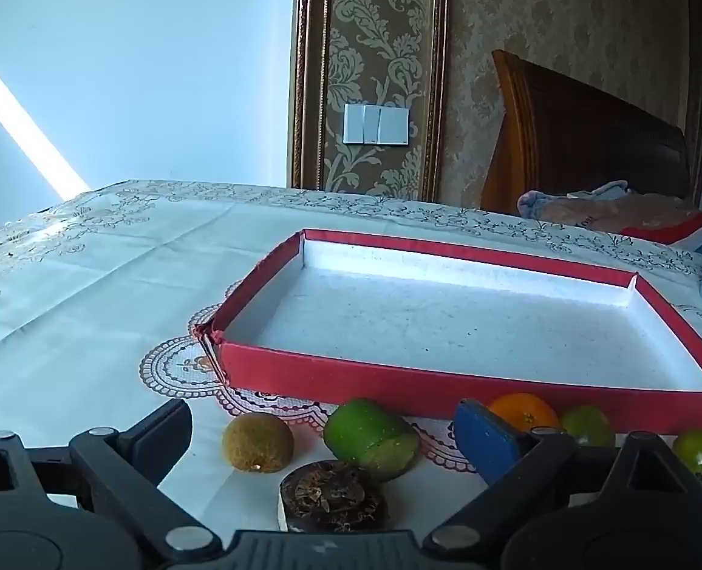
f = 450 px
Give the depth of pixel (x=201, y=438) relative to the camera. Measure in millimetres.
Depth: 199 millimetres.
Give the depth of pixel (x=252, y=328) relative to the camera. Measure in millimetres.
Depth: 283 millimetres.
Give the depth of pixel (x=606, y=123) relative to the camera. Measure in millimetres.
Depth: 1449 millimetres.
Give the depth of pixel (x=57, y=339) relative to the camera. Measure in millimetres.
Depth: 258 millimetres.
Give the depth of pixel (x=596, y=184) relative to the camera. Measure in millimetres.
Depth: 1433 millimetres.
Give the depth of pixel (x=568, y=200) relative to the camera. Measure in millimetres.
Depth: 1146 millimetres.
